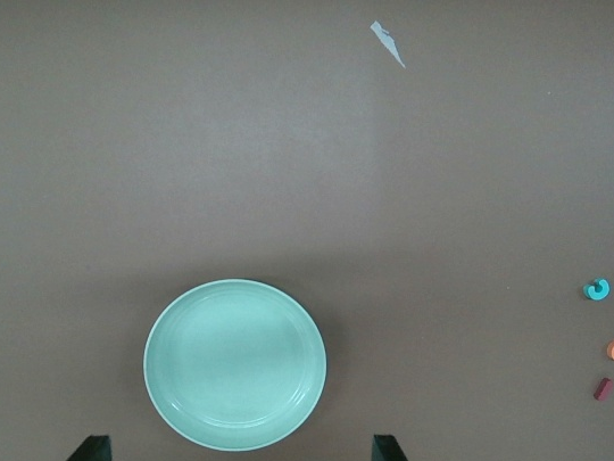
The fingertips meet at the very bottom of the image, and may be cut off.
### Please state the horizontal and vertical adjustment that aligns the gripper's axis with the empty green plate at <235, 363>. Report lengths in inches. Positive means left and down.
+1.2, +2.5

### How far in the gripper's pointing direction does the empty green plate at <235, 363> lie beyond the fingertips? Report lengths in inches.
12.9

